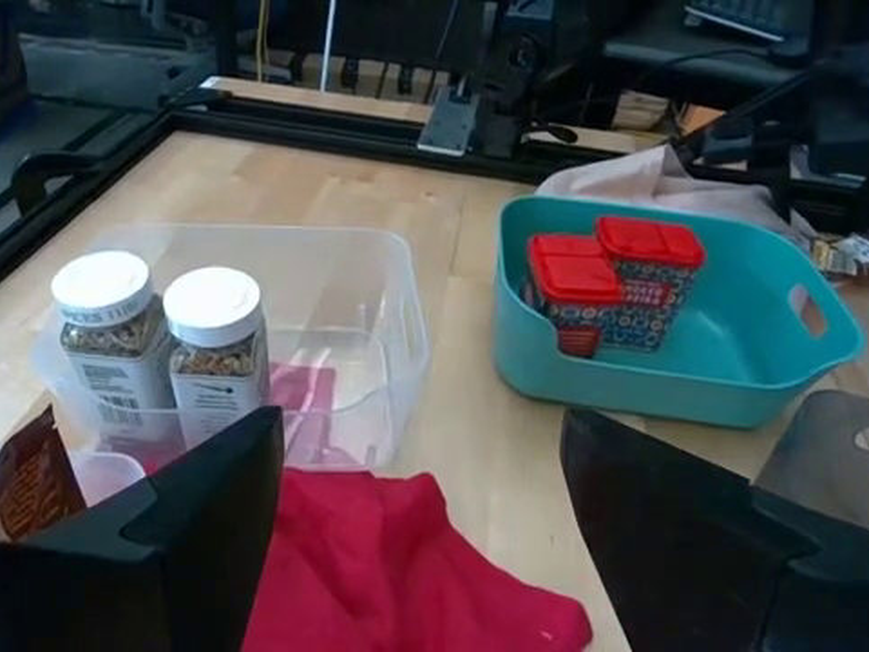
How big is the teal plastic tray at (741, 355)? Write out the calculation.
True size ≈ 20.4 cm
Edge pixels: (496, 289), (863, 342)
Size in the image = √((863 - 496)² + (342 - 289)²) = 371 px
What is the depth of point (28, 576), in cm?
3.9
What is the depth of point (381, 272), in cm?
39.6
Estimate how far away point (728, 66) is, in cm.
77.2
